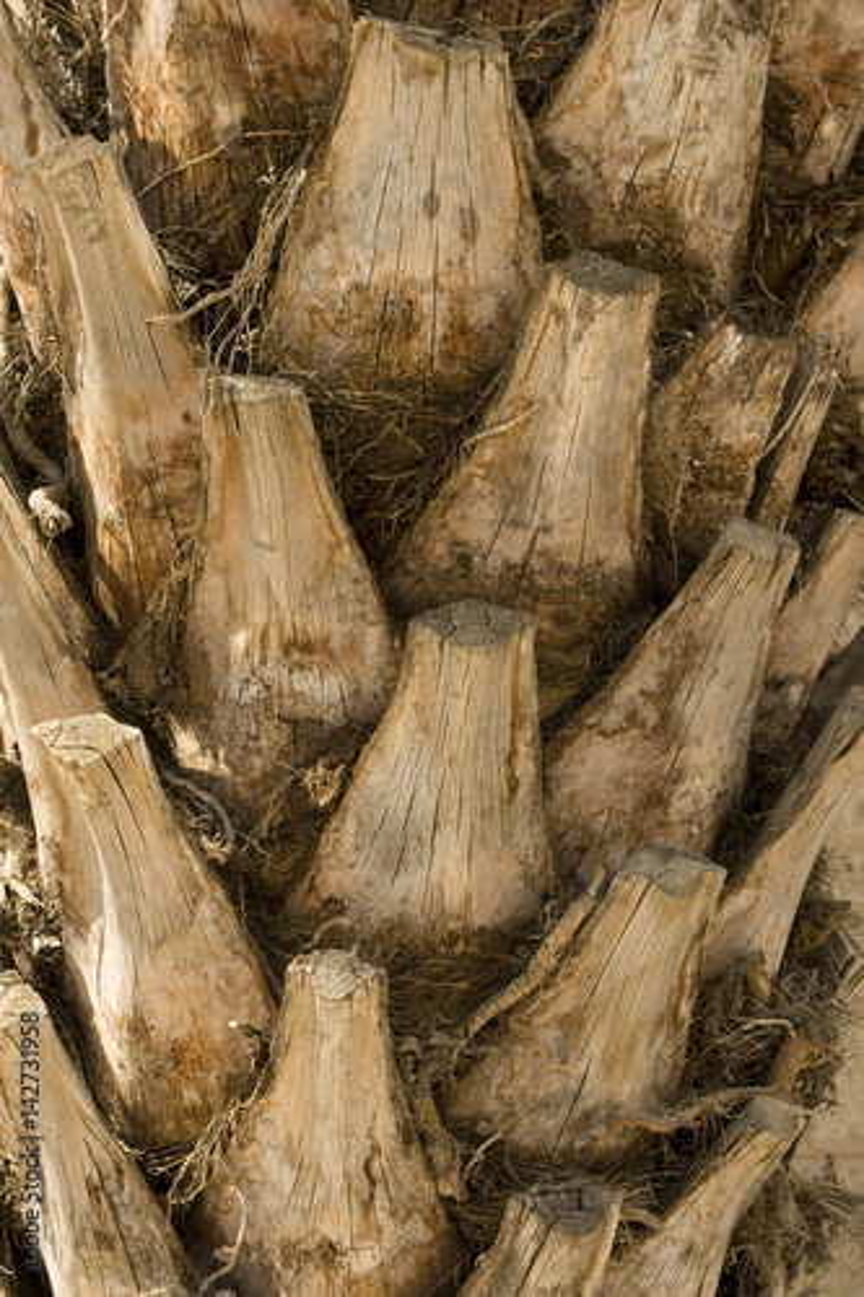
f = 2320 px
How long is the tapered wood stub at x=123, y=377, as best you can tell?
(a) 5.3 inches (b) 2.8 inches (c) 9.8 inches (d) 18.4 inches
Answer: c
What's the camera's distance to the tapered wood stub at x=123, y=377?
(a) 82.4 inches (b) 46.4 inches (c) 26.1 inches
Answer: b
